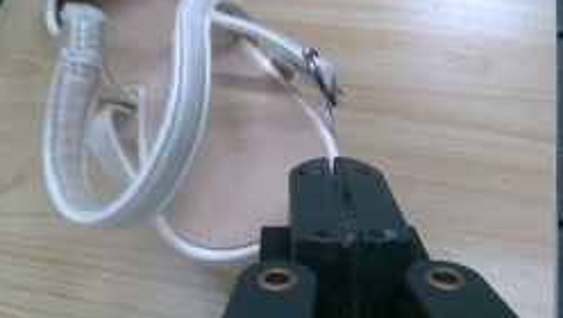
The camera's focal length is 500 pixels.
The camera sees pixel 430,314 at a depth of 6.5 centimetres.
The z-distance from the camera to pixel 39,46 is 25.6 centimetres.
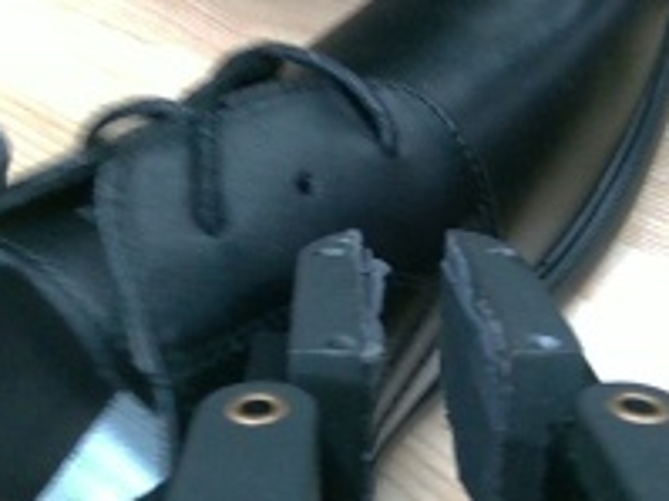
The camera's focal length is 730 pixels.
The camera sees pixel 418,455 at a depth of 18.3 centimetres.
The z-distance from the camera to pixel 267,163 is 11.0 centimetres.
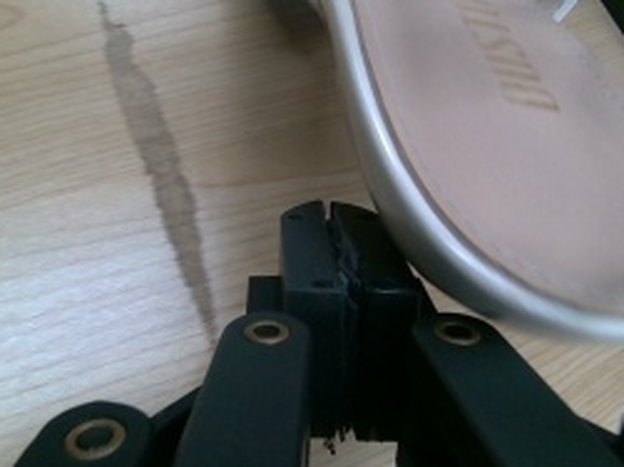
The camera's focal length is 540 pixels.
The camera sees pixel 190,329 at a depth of 11.3 centimetres.
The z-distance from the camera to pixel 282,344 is 7.0 centimetres.
